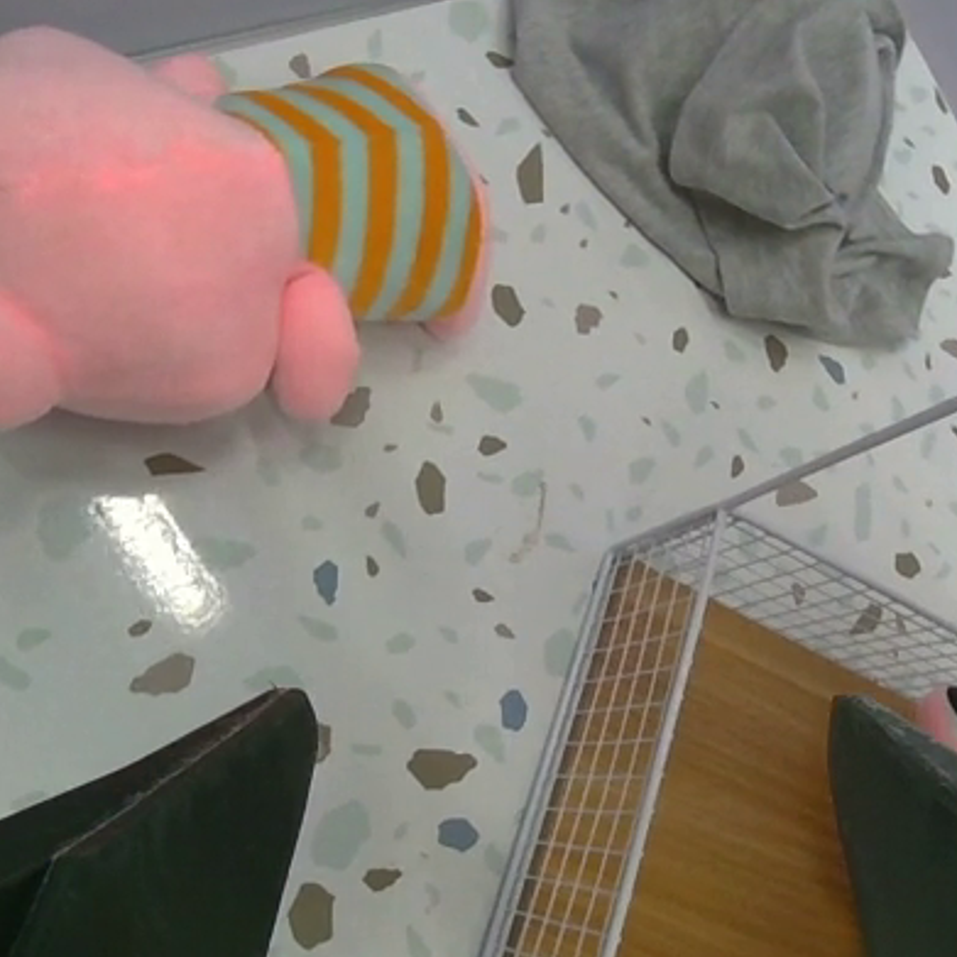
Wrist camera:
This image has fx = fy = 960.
Camera view: the toy at (157, 245) left or right of the gripper?
Options: left | right
left
Tell me the along-axis distance from the gripper's tips to the toy at (157, 245).
Options: 34 centimetres | 16 centimetres | 164 centimetres | 75 centimetres
16 centimetres
